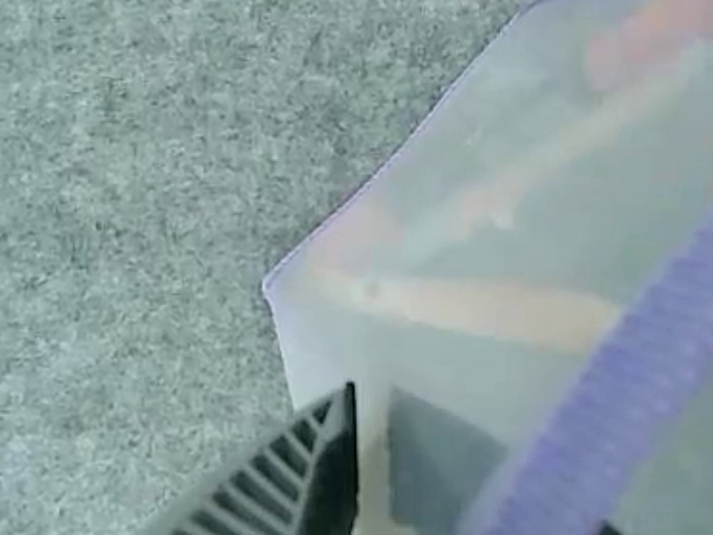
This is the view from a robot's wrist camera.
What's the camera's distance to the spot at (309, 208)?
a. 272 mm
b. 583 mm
a. 272 mm

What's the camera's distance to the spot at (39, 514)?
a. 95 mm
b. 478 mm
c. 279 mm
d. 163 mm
c. 279 mm

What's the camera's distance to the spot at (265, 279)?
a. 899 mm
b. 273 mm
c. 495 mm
b. 273 mm

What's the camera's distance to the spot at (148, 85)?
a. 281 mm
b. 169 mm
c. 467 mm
a. 281 mm

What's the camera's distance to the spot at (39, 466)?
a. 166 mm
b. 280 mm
b. 280 mm

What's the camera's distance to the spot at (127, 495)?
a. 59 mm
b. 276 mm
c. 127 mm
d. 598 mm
b. 276 mm

